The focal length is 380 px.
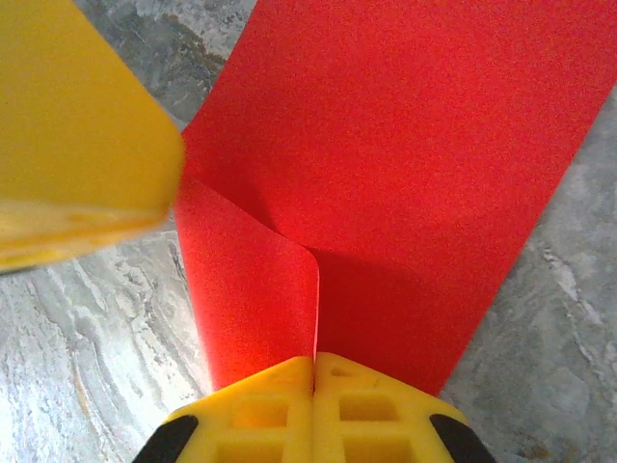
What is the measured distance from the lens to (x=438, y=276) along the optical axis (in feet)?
0.290

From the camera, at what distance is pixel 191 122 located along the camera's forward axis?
11.9cm

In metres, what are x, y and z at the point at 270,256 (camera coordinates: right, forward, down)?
(-0.011, 0.103, 0.007)

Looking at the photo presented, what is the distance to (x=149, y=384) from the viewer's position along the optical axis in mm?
115

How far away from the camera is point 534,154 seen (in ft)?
0.275

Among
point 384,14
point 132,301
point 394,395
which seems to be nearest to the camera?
point 394,395

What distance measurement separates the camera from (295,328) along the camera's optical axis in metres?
0.098

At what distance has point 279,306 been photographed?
0.100 m

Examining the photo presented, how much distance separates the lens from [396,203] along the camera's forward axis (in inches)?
3.67

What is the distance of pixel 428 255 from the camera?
0.089 metres

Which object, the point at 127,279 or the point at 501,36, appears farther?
the point at 127,279

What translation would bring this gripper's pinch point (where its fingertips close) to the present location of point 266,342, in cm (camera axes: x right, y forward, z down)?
(-1.3, 0.7, -0.6)

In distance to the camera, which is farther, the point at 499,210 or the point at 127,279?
the point at 127,279

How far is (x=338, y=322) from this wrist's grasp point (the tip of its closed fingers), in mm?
14

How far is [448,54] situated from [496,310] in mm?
62

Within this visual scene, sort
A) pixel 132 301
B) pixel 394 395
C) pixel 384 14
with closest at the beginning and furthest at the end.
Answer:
pixel 394 395, pixel 384 14, pixel 132 301

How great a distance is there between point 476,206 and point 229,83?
0.080 metres

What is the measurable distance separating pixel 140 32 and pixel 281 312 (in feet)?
0.369

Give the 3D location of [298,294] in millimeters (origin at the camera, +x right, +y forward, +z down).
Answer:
(-3, 99, 16)

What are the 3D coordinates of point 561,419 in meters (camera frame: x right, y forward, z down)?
(0.053, 0.078, 0.039)

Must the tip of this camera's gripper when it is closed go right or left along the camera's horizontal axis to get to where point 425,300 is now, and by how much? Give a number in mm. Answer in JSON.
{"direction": "right", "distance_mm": 26}

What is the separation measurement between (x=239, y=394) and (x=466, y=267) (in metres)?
0.056

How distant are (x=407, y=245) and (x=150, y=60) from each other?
4.28 inches

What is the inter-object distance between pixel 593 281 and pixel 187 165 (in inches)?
4.34

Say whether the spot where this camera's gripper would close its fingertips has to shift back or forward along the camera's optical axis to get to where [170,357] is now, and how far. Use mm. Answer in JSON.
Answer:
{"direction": "forward", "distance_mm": 20}

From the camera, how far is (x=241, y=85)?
11.4 cm
